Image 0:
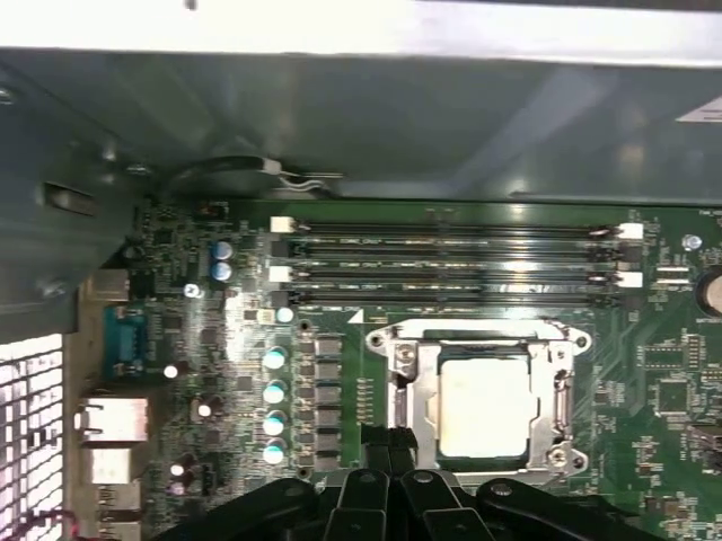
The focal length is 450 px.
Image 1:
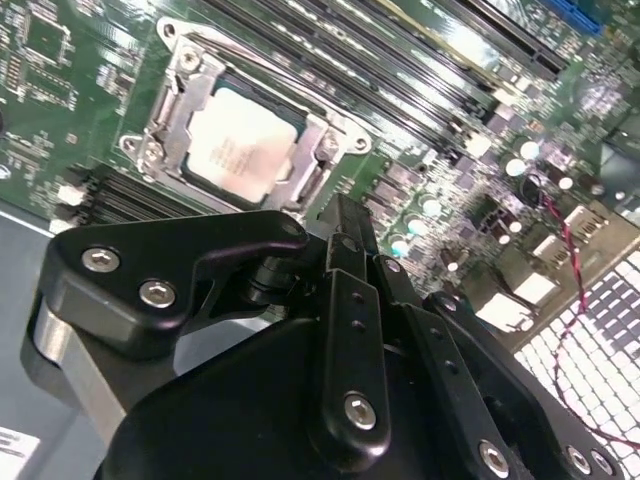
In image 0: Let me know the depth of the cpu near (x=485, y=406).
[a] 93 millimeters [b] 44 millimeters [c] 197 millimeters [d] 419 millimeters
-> c
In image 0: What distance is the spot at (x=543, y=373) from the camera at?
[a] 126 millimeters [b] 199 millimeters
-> b
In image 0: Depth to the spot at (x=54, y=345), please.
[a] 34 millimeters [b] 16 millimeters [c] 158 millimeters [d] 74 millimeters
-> c
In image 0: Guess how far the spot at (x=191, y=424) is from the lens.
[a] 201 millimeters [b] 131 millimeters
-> a
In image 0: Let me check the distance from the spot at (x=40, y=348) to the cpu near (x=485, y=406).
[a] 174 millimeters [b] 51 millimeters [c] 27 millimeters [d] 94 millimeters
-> a
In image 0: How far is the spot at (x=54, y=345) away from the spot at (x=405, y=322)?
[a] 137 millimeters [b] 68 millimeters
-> a
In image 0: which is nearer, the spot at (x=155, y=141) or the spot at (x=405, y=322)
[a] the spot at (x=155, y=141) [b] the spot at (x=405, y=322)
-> a
